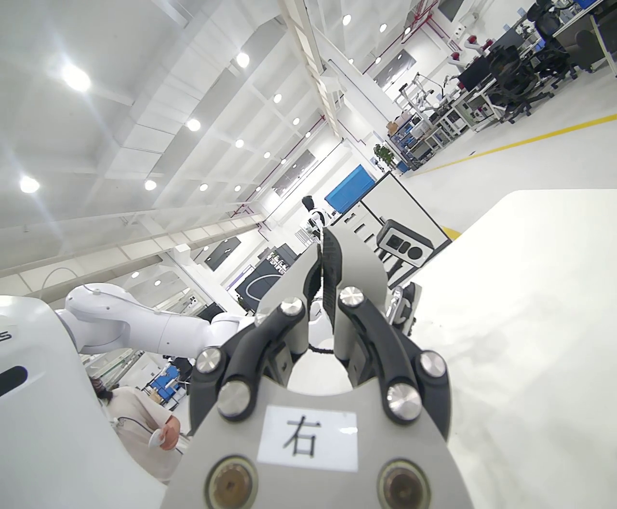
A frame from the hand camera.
the spot at column 520, row 157 camera distance ... 2.4 meters
camera range to the spot at column 135, row 322 ... 0.5 meters
the spot at column 543, row 130 vs the spot at column 534, row 325 closest ... the spot at column 534, row 325
the spot at column 549, row 356 z distance from camera ... 0.2 meters
